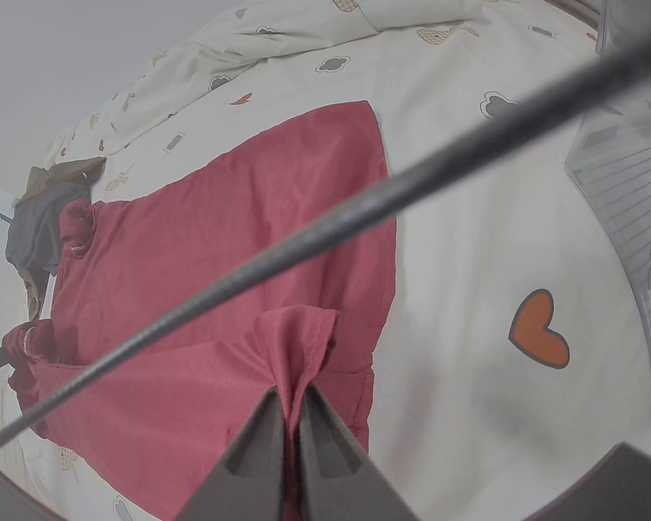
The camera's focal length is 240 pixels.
**Question:** How far into the scene is the surface at column 191, row 397, counting from the camera?
**Answer:** 5.1 in

**Question:** Tell me whether the surface at column 375, row 76 is closer to the camera than the surface at column 156, row 285. Return a boolean.
**Answer:** false

**Question:** Depth of the surface at column 152, row 308 from the viewer?
**Answer:** 7.2 in

**Question:** How much farther than the surface at column 467, row 446 is the surface at column 117, row 326 from the camera?
**Answer:** 3.8 in

**Question:** how far the surface at column 338, row 81 from the surface at column 156, row 285
**Answer:** 11.8 in

